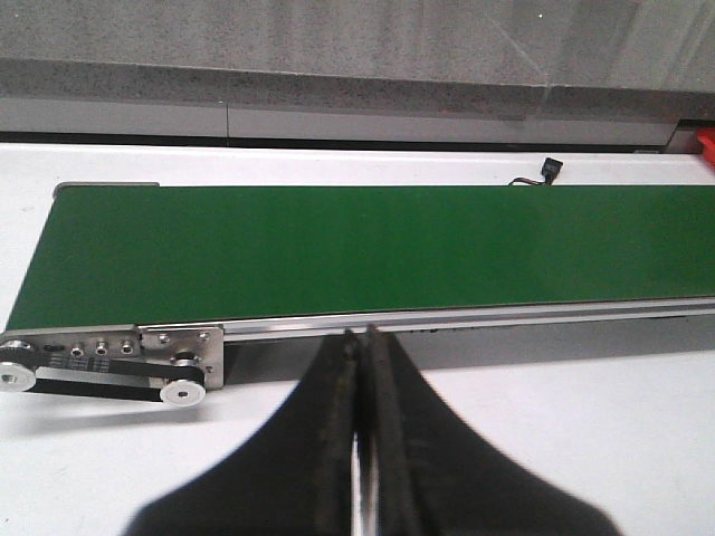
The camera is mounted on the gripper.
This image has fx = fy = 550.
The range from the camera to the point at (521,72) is 67.1 cm.
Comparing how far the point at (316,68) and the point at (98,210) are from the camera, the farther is the point at (316,68).
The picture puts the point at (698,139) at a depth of 74.8 cm.
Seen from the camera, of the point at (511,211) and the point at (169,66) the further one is the point at (169,66).
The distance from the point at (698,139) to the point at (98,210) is 74.5 cm.
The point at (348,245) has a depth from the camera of 43.0 cm.
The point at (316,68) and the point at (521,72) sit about 25.3 cm from each other.
